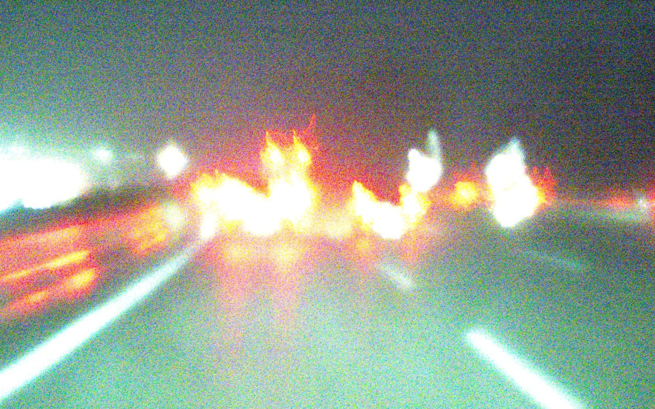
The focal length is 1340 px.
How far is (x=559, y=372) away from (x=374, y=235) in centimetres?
2691

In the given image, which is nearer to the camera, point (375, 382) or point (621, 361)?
point (375, 382)

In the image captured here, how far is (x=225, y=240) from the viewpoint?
32.8 meters

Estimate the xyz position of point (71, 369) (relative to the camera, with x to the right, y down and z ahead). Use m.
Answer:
(-2.08, 1.33, 10.88)

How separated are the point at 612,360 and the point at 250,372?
10.4 feet

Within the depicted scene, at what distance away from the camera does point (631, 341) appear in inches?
501

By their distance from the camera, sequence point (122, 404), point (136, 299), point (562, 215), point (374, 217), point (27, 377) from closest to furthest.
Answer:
point (122, 404), point (27, 377), point (136, 299), point (374, 217), point (562, 215)

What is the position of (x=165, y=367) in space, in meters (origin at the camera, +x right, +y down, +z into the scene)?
(-1.33, 1.33, 11.01)

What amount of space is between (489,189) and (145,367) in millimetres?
60314

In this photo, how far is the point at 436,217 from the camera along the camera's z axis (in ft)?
122

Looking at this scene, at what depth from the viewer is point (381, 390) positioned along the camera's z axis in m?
9.99

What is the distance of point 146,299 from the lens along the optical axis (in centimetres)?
1759

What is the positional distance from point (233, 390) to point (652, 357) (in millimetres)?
4058

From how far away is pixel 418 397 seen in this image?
371 inches

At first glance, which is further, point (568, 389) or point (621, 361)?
point (621, 361)

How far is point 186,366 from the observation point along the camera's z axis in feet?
36.1

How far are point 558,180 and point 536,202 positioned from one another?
62.6 inches

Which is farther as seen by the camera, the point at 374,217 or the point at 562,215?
the point at 562,215

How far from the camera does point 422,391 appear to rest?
984 cm

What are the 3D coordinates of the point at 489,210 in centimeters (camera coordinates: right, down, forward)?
(851, 32, 7037)

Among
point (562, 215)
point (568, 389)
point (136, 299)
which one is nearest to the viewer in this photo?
point (568, 389)

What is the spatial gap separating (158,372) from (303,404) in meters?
1.86

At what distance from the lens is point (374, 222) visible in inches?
1463
